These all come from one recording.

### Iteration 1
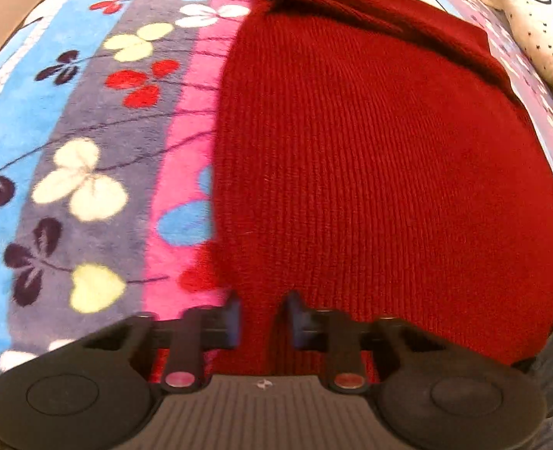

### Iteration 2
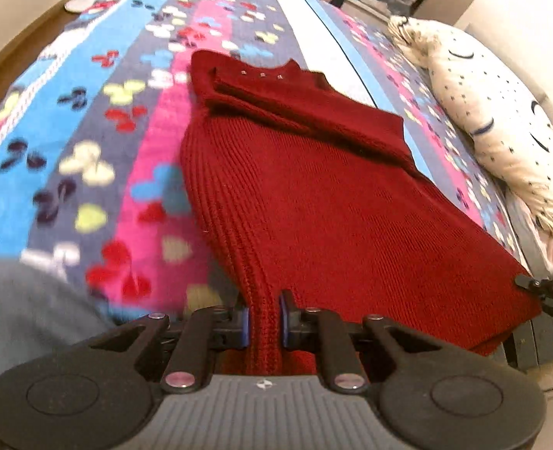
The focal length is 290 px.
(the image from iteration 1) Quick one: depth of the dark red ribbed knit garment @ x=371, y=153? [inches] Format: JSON {"value_in": 8.2}
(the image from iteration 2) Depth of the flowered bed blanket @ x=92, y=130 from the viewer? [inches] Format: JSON {"value_in": 12.3}
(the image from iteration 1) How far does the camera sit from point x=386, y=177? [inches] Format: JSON {"value_in": 8.0}
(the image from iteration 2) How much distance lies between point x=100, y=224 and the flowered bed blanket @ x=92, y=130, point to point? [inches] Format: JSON {"value_in": 5.7}
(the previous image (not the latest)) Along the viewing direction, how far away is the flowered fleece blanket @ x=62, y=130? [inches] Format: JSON {"value_in": 6.5}
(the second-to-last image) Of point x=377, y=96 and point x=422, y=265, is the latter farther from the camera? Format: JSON {"value": false}
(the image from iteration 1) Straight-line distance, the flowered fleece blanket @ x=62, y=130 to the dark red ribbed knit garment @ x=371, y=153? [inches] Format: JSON {"value_in": 9.4}
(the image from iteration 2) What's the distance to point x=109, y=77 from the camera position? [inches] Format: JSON {"value_in": 14.6}
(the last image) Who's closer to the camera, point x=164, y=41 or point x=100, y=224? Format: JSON {"value": "point x=100, y=224"}
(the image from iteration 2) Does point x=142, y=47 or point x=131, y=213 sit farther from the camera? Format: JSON {"value": "point x=142, y=47"}
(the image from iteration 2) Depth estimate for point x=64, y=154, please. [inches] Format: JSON {"value_in": 11.0}
